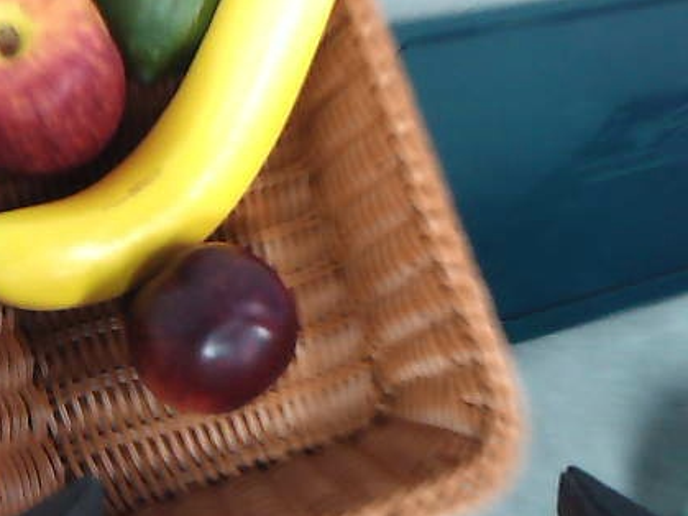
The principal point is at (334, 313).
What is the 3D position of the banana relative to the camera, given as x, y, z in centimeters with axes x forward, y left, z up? (27.6, 6.4, 5.5)
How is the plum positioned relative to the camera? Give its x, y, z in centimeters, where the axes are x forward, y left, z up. (24.4, 3.9, -0.5)
